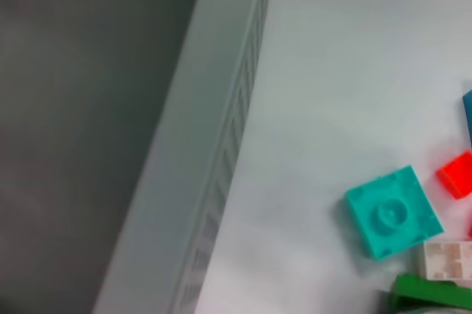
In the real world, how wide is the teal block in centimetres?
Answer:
3.3 cm
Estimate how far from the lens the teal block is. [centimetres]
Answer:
22.0 cm
